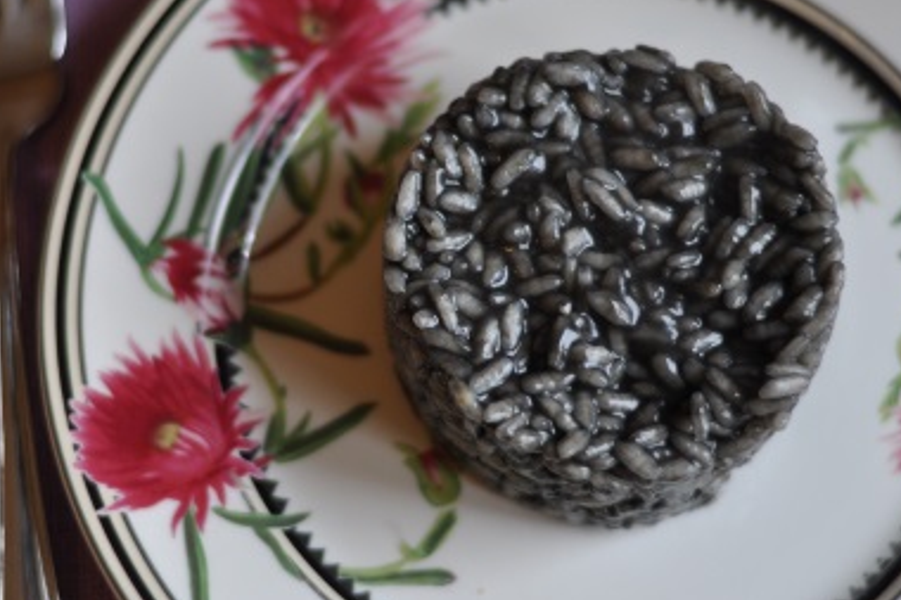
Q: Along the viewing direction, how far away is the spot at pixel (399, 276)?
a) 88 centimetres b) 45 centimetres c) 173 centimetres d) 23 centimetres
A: b)
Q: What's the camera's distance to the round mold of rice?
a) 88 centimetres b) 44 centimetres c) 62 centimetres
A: b)
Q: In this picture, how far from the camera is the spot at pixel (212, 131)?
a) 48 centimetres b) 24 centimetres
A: a)
